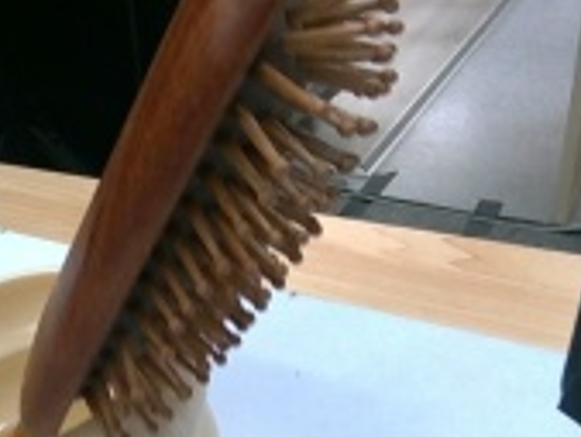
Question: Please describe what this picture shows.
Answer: The picture shows a close view of a brown wooden hairbrush with wooden bristles, held at a slant above a pale surface with a light wooden strip behind it.

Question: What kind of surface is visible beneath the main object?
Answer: There is a pale bluish-white surface bordered by a strip of light wood.

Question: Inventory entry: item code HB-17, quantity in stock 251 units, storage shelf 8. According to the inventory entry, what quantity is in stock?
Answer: 251 units

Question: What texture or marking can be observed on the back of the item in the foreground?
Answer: It has a smooth, reddish-brown finish with visible wood grain.

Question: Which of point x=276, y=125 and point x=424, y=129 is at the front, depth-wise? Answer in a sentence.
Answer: Looking at point x=276, y=125 and point x=424, y=129, the camera sits closer to point x=276, y=125.

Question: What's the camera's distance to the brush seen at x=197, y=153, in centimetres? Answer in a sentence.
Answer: The distance from the camera to the brush seen at x=197, y=153 comes out to 12.5 cm.

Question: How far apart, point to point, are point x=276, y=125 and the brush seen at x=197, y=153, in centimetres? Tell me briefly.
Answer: Straight-line distance, point x=276, y=125 to the brush seen at x=197, y=153: 1.7 cm.

